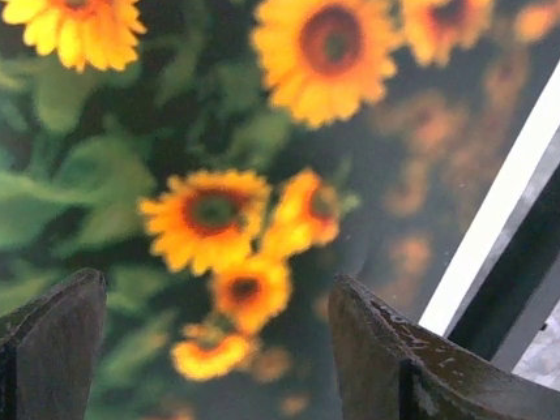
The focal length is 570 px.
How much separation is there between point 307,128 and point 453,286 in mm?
115

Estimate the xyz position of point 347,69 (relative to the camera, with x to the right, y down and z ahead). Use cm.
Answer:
(2.4, -5.2, 21.0)

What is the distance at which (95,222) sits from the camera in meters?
0.189

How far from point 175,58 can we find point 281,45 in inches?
1.49

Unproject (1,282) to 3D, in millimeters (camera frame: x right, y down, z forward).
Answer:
(-94, 24, 183)

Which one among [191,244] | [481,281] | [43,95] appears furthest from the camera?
[481,281]

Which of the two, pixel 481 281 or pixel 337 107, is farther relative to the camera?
pixel 481 281

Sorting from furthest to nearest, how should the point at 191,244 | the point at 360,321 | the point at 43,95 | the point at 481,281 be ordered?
1. the point at 481,281
2. the point at 191,244
3. the point at 43,95
4. the point at 360,321

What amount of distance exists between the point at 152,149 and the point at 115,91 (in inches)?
0.89

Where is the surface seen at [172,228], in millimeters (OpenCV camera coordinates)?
(-39, 7, 201)

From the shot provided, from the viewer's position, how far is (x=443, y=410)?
7.0 centimetres

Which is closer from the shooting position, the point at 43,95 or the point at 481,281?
the point at 43,95

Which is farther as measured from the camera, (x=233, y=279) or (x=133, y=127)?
(x=233, y=279)

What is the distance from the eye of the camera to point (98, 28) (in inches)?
6.71

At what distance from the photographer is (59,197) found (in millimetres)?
182

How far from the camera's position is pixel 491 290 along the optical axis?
28.1 centimetres

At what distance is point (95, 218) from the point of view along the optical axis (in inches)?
7.43

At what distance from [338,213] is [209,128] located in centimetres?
6.6

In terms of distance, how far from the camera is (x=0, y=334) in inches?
3.66

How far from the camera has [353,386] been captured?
122mm

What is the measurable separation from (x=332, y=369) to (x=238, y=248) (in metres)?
0.081

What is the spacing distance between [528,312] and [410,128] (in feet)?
0.391

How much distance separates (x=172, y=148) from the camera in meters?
0.192
